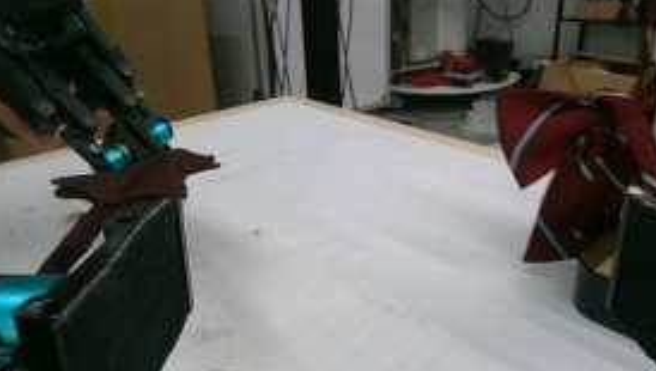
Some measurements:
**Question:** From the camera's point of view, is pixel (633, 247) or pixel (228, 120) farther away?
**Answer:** Pixel (228, 120)

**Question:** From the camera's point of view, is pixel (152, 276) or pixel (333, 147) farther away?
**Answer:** Pixel (333, 147)

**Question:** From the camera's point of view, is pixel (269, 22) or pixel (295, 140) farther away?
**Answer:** Pixel (269, 22)

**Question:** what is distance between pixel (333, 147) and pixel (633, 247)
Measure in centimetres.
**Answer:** 46.3 centimetres

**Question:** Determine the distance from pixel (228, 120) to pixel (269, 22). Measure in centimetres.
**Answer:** 78.9 centimetres

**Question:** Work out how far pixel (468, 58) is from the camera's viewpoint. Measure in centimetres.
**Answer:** 283.6 centimetres

